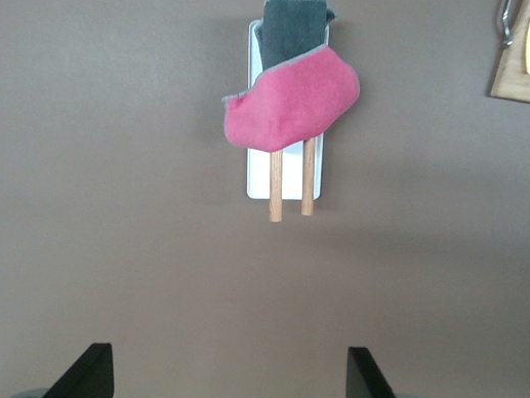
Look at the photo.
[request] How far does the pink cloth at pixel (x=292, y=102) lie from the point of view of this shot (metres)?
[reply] 0.435 m
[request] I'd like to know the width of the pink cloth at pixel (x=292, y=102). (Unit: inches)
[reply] 3.4 in
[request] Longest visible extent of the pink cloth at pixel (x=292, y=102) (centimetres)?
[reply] 17.1 cm
